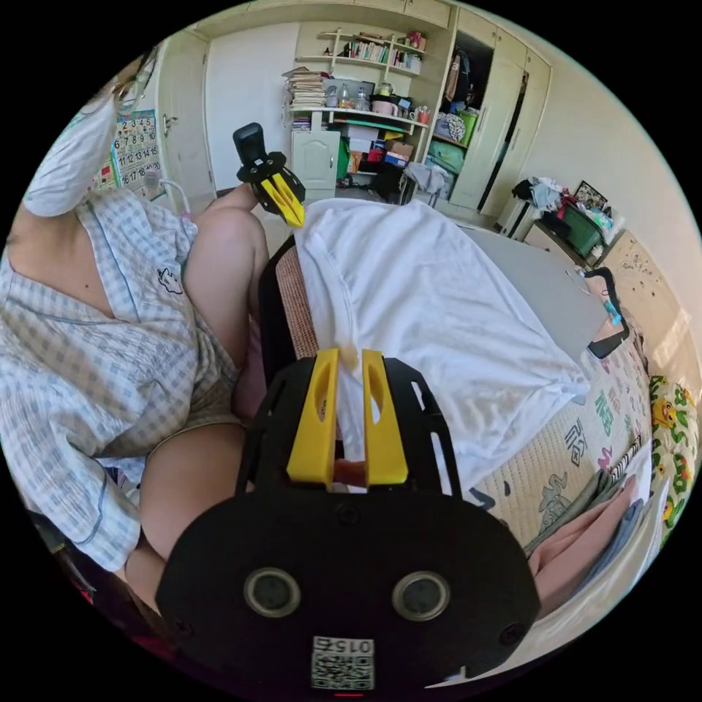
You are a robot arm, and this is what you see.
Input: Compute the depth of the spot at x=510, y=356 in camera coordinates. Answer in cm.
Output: Relative to the camera, the spot at x=510, y=356 sits at a depth of 25.7 centimetres.
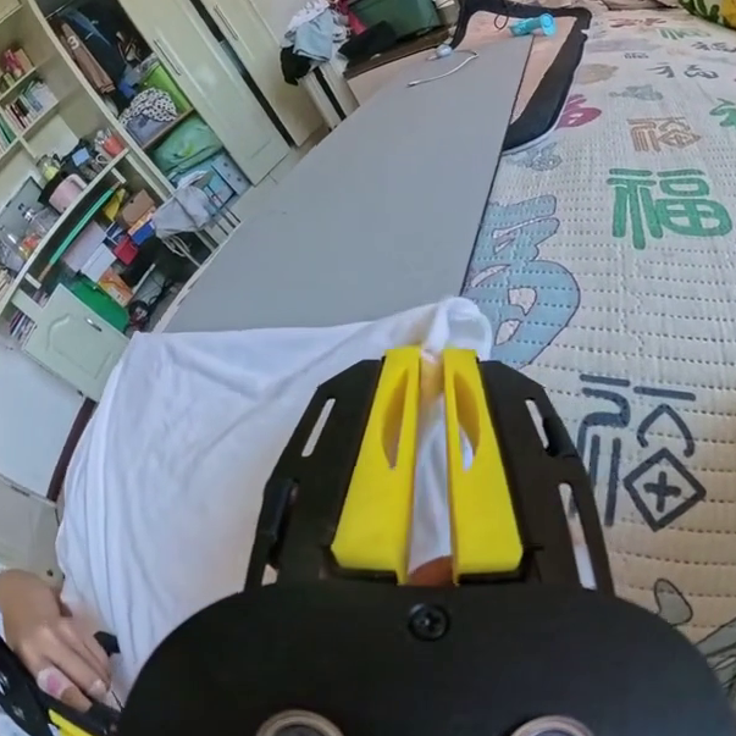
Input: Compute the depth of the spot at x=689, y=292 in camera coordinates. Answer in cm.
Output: Relative to the camera, the spot at x=689, y=292 sits at a depth of 15.8 centimetres.
